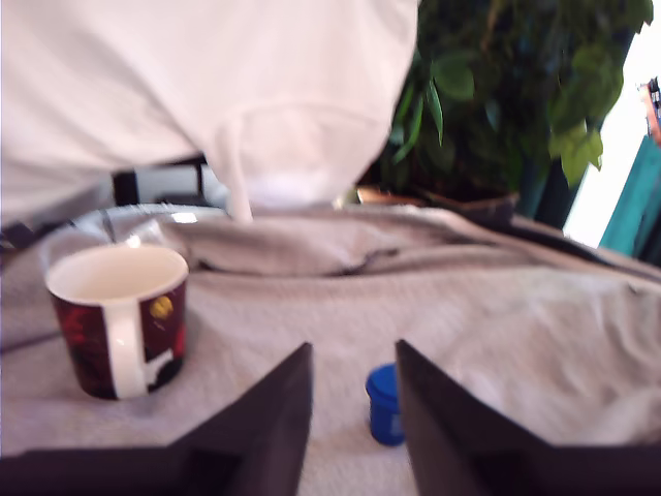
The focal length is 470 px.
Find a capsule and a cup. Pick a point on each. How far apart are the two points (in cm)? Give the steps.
Capsule: pixel (384, 406), depth ≈ 26.9 cm
Cup: pixel (119, 321), depth ≈ 28.2 cm
Gap across the image ≈ 16.5 cm
Depth gap = 28.2 - 26.9 = 1.3 cm
Total distance = √(gap across the image² + depth gap²) = √(16.5² + 1.3²) = 16.6 cm
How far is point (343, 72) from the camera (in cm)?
45.9
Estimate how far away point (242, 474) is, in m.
0.074
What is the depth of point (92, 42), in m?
0.362
